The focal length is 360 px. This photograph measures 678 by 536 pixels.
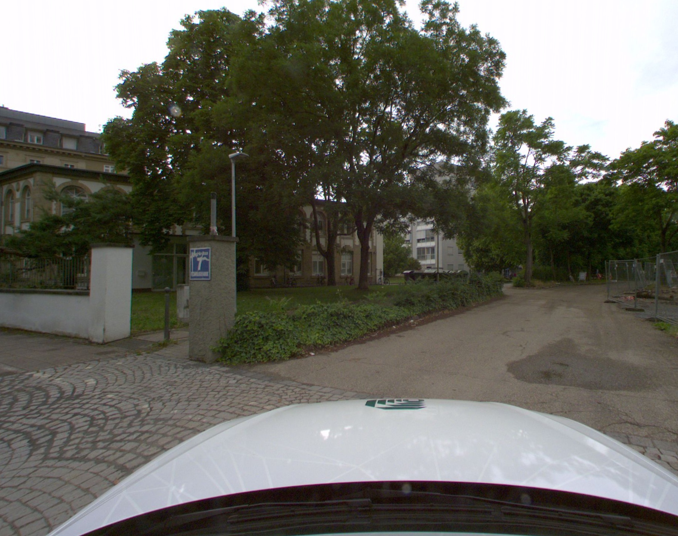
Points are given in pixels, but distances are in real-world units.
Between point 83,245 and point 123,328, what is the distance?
15142 mm

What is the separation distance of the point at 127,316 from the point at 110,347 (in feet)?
2.28

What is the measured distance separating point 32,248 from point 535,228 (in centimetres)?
3338

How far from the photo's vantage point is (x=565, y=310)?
12.7 m

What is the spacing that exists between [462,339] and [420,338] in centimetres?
86

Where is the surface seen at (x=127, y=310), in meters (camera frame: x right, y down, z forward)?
(-4.16, 0.84, 7.96)

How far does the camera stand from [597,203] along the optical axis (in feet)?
106

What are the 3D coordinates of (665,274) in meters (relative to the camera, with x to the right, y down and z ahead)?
(8.97, 0.20, 8.73)

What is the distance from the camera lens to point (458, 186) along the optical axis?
1377 centimetres

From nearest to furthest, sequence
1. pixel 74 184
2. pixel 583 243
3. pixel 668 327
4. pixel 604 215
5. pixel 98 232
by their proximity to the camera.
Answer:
pixel 668 327 → pixel 98 232 → pixel 74 184 → pixel 604 215 → pixel 583 243

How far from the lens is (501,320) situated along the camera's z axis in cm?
976

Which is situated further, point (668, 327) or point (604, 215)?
point (604, 215)

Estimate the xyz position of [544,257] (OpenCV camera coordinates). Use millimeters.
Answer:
(23982, -1210, 38894)

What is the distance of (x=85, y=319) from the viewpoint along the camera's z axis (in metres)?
8.19

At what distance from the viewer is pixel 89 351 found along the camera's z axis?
7.27 m

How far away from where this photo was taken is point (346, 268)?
34.5 m

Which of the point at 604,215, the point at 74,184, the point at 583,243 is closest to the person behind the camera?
the point at 74,184

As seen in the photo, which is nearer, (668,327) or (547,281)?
(668,327)

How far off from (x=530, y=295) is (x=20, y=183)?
32.9 meters

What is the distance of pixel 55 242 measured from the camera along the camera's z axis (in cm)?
1931

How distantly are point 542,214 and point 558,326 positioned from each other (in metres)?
26.6

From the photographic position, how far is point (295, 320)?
279 inches

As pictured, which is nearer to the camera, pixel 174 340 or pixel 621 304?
pixel 174 340
